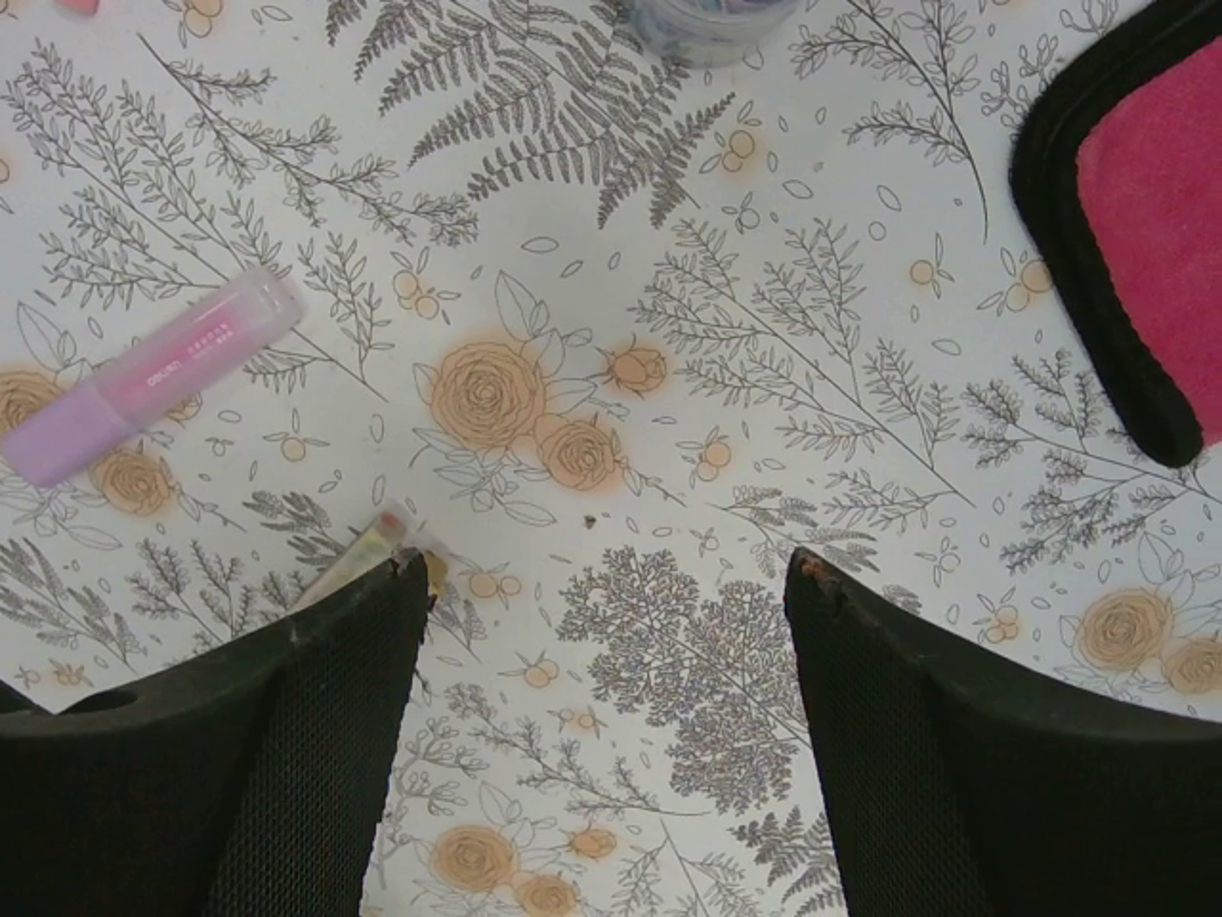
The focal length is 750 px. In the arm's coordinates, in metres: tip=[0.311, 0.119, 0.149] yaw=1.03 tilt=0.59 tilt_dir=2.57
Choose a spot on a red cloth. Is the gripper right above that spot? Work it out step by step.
Red cloth: pixel (1152, 157)
Going straight down, the gripper lands at: (603, 415)
Gap right in the picture ≈ 0.184 m
Gap up in the picture ≈ 0.090 m
Picture right, in the arm's axes = (cos(yaw), sin(yaw)) = (cos(1.03), sin(1.03)) = (0.515, 0.857)
Picture up, in the arm's axes = (-sin(yaw), cos(yaw)) = (-0.857, 0.515)
Move = gap right × picture right + gap up × picture up = 0.184 × (0.515, 0.857) + 0.090 × (-0.857, 0.515) = (0.018, 0.204) m
New position = tip + move = (0.311, 0.119) + (0.018, 0.204) = (0.329, 0.323) m
Distance to move = √(0.018² + 0.204²) = 0.205 m
Lined up (within 0.02 m)? 0.205 ≥ 0.02, so no
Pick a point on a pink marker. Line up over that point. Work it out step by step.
Pink marker: pixel (252, 310)
Going straight down, the gripper lands at: (603, 415)
Gap right in the picture ≈ -0.120 m
Gap up in the picture ≈ 0.040 m
Picture right, in the arm's axes = (cos(yaw), sin(yaw)) = (cos(1.03), sin(1.03)) = (0.515, 0.857)
Picture up, in the arm's axes = (-sin(yaw), cos(yaw)) = (-0.857, 0.515)
Move = gap right × picture right + gap up × picture up = -0.120 × (0.515, 0.857) + 0.040 × (-0.857, 0.515) = (-0.096, -0.082) m
New position = tip + move = (0.311, 0.119) + (-0.096, -0.082) = (0.215, 0.037) m
Distance to move = √((-0.096)² + (-0.082)²) = 0.126 m
Lined up to begin with (within 0.02 m)? 0.126 ≥ 0.02, so no
